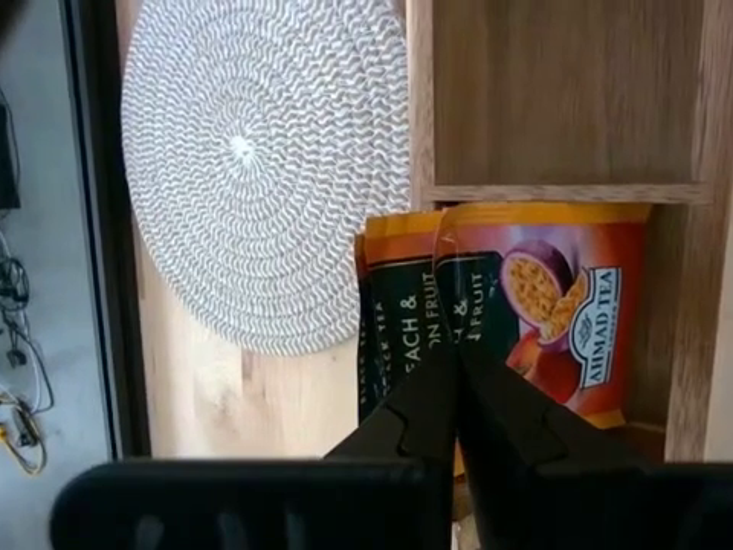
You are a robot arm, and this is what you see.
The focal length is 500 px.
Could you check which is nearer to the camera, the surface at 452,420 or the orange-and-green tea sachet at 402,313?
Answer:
The surface at 452,420.
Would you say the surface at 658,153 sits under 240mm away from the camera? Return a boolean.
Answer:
True
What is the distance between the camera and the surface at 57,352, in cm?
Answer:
Approx. 224.2cm.
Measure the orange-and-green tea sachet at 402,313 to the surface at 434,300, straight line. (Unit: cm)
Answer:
Approx. 0.9cm.
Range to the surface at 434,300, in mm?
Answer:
Approx. 124mm.
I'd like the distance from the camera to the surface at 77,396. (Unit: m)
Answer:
Approx. 2.255m.
